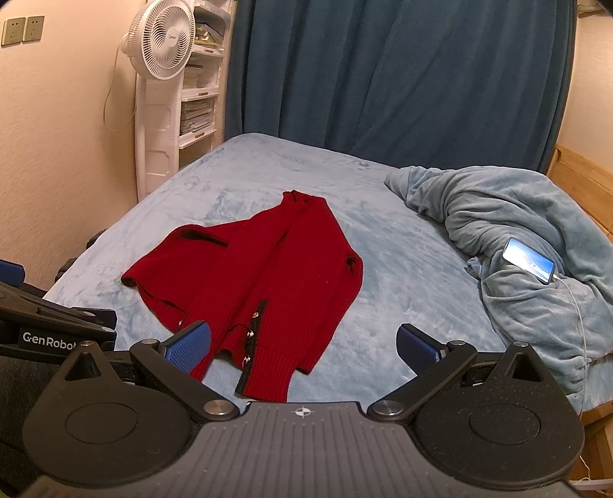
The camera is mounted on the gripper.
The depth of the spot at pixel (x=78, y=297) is 16.2 inches.
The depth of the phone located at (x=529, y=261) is 22.9 inches.
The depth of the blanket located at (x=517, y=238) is 25.1 inches.
